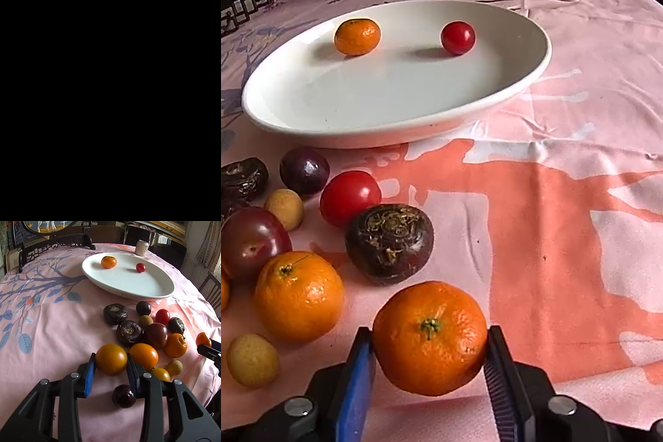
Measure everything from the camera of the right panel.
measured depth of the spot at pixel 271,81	0.287 m
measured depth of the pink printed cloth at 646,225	0.173 m
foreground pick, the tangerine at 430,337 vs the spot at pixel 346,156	The tangerine at 430,337
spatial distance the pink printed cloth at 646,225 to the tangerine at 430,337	0.134 m
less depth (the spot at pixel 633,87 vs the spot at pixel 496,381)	The spot at pixel 496,381
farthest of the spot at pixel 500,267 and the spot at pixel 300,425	The spot at pixel 500,267
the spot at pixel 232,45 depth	0.477 m
